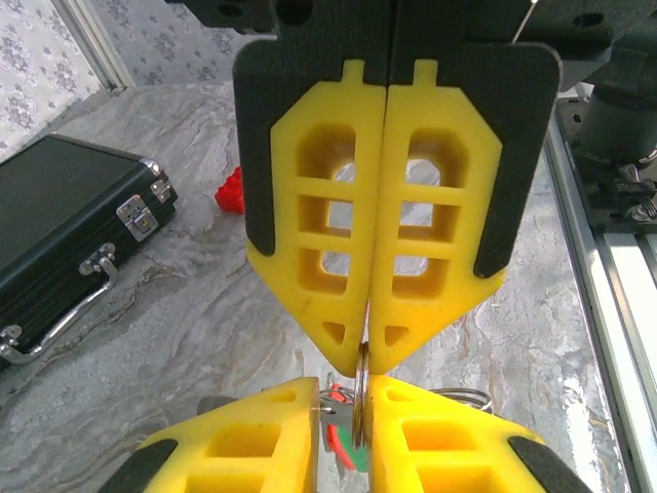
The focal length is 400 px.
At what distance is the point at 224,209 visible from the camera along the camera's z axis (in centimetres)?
42.0

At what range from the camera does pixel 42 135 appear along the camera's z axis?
0.64 metres

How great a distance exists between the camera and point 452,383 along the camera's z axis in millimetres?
263

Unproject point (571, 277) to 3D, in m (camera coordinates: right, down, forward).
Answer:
(0.179, 0.023, 0.300)

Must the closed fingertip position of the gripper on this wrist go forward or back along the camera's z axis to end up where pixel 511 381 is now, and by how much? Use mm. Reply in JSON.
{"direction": "forward", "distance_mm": 164}

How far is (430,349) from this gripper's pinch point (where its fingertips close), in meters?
0.20

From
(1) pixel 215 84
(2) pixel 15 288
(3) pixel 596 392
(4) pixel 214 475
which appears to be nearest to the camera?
(4) pixel 214 475

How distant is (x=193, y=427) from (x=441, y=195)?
0.06m

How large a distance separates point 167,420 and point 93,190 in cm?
21.9

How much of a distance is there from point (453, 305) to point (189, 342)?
283 millimetres

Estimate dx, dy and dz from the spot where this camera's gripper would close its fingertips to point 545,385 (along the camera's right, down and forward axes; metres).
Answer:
(0.132, 0.052, 0.158)

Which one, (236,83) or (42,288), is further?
(42,288)

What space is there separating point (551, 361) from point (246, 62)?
0.889 feet

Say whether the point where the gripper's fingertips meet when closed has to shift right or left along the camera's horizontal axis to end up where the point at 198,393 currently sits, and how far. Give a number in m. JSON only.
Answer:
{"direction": "left", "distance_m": 0.098}

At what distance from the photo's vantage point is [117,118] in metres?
0.62

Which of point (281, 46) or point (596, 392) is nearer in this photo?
point (281, 46)

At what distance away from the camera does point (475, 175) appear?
0.07 metres

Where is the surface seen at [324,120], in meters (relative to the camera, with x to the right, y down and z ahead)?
(-0.001, -0.022, 0.069)

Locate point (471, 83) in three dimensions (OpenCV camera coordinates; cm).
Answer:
(2.2, -2.6, 6.3)

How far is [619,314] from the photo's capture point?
275 millimetres

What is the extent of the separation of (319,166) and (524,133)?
3.8cm

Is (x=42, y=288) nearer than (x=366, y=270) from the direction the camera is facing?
No

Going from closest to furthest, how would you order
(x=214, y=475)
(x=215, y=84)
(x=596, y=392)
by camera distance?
(x=214, y=475)
(x=596, y=392)
(x=215, y=84)

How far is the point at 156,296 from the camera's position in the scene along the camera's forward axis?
35.8 centimetres

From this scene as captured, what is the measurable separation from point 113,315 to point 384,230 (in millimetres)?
348

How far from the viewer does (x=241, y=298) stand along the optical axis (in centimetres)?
34.0

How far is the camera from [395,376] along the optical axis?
0.27 m
